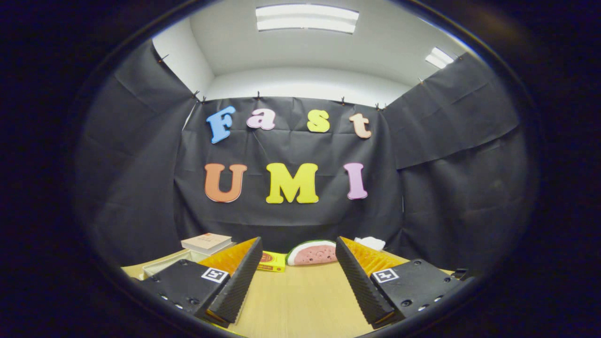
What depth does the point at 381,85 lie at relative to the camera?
1.584 metres

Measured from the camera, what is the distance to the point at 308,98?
4.235 feet

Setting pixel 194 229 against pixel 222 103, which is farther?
pixel 222 103

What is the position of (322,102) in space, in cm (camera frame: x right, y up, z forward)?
(17.0, 76.3, 129.9)

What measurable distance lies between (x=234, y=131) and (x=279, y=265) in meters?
1.164

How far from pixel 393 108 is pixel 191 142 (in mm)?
1975

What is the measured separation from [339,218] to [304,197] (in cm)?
29.4

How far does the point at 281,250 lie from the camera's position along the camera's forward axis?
86.1 cm

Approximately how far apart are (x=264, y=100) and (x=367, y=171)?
1.178 metres

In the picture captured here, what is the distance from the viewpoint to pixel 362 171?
1104 millimetres

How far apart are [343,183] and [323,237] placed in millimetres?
459

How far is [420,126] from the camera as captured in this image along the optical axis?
0.924m

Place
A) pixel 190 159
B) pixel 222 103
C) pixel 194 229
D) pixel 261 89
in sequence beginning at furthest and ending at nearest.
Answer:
pixel 261 89 → pixel 222 103 → pixel 190 159 → pixel 194 229

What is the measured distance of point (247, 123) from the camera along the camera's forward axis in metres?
1.157

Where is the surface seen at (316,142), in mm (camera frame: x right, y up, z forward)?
(86, 258, 1147)

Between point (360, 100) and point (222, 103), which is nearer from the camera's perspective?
point (222, 103)

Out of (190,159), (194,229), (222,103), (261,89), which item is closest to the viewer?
(194,229)

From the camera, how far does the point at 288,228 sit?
0.920 metres

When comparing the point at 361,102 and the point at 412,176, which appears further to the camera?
the point at 361,102

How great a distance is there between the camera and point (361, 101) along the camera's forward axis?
1.400m

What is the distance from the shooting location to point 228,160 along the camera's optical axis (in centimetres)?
107.0

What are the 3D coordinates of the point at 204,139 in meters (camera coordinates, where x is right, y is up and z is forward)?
(-0.908, 0.337, 1.116)

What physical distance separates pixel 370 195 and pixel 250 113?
4.171ft
